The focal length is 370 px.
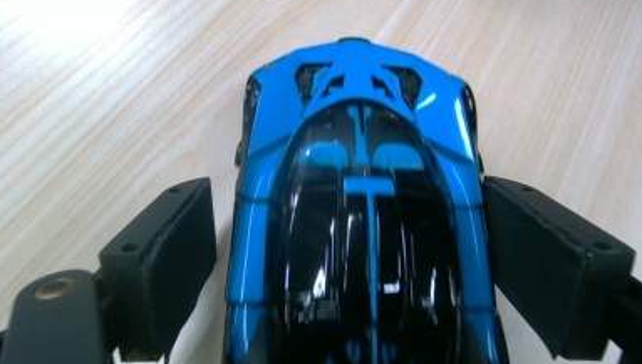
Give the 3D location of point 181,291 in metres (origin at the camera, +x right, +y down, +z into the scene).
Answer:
(-0.029, 0.022, 0.074)

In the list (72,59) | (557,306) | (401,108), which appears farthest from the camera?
(72,59)

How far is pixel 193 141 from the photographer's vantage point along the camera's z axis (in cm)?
12.6

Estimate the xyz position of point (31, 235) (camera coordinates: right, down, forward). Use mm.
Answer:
(-91, 17, 111)

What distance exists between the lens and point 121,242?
64 millimetres

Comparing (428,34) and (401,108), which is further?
(428,34)

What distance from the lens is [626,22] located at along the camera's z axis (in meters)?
0.157

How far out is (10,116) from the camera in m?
0.126

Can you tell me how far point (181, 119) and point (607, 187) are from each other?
0.151 metres

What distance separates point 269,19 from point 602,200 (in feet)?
0.460

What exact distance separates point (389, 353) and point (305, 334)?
0.016 meters

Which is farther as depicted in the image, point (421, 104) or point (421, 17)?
point (421, 17)

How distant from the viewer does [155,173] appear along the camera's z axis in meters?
0.121

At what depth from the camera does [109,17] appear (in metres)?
0.145

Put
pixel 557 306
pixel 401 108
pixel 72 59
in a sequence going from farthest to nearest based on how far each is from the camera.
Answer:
pixel 72 59 > pixel 401 108 > pixel 557 306

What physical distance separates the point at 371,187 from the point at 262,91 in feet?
0.123

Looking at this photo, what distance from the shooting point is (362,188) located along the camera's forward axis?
0.252 feet

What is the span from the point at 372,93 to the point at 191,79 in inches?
3.12

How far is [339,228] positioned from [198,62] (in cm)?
10.0

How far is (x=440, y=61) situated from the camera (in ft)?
0.474

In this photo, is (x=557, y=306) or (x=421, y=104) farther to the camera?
(x=421, y=104)

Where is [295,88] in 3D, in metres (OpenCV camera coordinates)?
(-0.006, -0.024, 0.091)

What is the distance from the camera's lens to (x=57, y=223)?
0.371 ft
